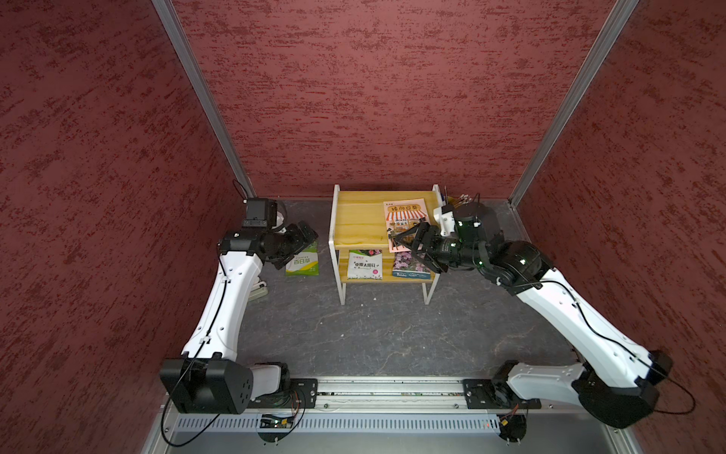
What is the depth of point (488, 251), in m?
0.47
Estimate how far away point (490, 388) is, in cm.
75.4
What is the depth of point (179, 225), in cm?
79.6
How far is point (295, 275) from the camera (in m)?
0.99
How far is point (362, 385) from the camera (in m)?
0.77
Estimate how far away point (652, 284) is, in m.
0.66
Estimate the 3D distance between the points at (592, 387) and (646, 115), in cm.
66.7
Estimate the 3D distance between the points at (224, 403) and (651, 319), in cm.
92.6
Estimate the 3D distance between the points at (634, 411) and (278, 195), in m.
1.26
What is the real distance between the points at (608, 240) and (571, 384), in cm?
49.9
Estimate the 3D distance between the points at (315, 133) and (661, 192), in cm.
99.8
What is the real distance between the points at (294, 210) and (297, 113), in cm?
41.7
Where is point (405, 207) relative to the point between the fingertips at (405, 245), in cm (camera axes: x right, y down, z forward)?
1.2, -9.9, 8.6
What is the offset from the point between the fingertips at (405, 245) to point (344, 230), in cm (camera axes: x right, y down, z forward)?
-15.1, -3.7, 4.0
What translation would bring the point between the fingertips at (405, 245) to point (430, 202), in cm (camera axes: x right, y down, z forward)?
8.2, -11.3, 10.8
